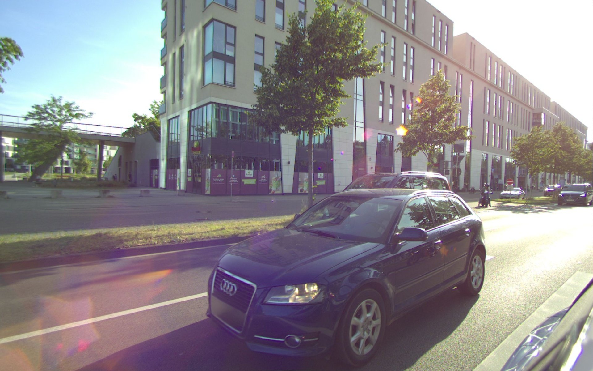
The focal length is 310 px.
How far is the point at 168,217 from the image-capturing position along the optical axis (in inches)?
504

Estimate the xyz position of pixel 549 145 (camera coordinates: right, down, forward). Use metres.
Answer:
(25.39, -3.49, 30.29)

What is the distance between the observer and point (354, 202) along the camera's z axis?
4.68 m

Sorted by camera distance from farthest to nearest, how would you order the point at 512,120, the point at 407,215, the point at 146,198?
the point at 512,120 → the point at 146,198 → the point at 407,215

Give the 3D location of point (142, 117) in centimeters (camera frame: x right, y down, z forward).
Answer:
(-2801, -1154, 5718)

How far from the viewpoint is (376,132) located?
35.2 m

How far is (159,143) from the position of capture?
3230 centimetres

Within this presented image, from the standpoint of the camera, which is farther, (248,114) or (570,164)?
(570,164)

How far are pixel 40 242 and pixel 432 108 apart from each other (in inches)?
701

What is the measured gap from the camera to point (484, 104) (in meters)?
54.9

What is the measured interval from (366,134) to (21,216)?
29.9 metres

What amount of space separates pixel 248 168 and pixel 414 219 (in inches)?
849

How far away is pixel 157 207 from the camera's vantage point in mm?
15646

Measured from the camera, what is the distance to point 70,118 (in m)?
33.5

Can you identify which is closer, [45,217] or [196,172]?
[45,217]

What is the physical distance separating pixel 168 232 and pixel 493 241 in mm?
8418

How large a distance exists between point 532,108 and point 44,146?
3695 inches

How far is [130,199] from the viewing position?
18704 millimetres

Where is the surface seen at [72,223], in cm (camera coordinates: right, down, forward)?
(-764, 140, 1066)

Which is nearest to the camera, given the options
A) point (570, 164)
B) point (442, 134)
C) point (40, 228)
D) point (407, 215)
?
point (407, 215)

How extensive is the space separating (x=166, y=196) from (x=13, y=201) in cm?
773

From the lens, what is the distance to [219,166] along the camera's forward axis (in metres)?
23.4

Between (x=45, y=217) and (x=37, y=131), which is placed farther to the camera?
(x=37, y=131)
